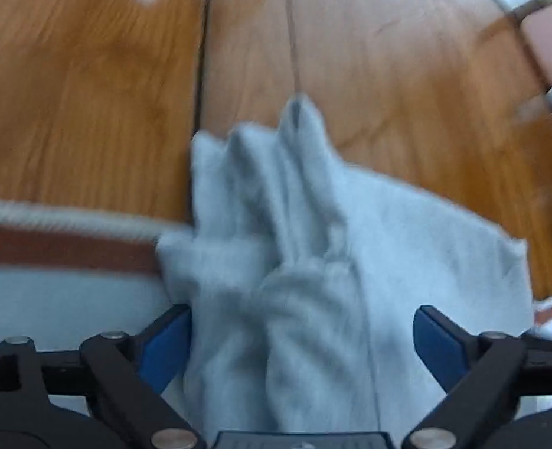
**Question:** Range to pixel <354, 2>? Measure in m. Number only.
**Answer:** 0.343

**Question:** Pixel <16, 127>: more than 0.07 m from the lens or not?
**Answer:** Yes

**Question:** How far apart are pixel <26, 302> and pixel <368, 23> in real space, point to point? Measure in m. Number only.
**Answer:** 0.335

**Question:** camera to pixel <77, 214> distance pls
Measure in m. Number only.
**Answer:** 0.139

**Question:** I'd like the distance from the camera to pixel <50, 333>. Measure in m. Number only.
**Answer:** 0.121

**Question:** between pixel <26, 302> and pixel <517, 214> which is further from camera
**Answer:** pixel <517, 214>

